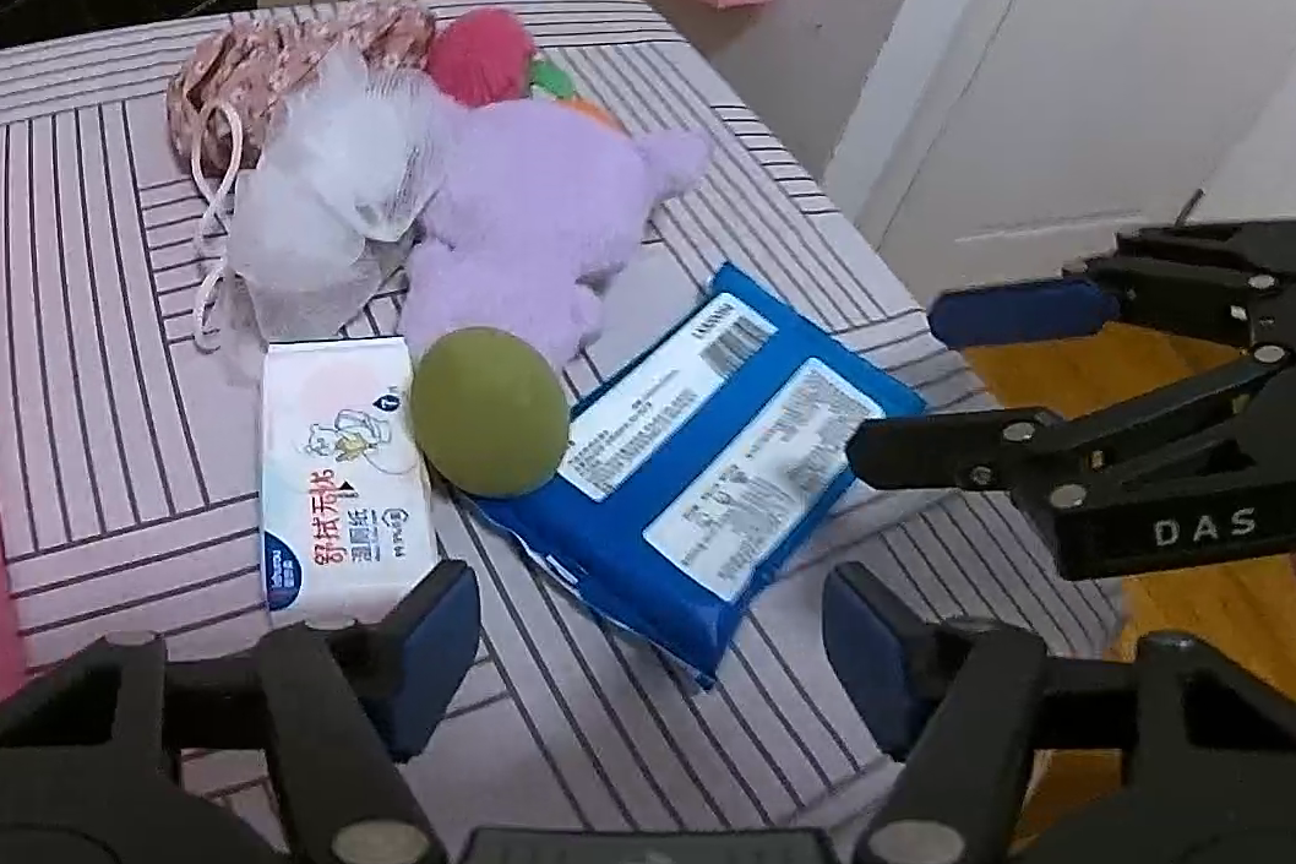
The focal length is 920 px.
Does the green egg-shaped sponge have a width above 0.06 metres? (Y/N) N
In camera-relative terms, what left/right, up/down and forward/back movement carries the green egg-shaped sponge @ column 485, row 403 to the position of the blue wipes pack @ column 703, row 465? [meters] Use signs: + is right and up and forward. (0.057, -0.019, 0.032)
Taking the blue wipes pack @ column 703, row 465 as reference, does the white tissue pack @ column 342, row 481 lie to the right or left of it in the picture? left
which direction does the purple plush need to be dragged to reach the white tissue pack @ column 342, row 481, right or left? left
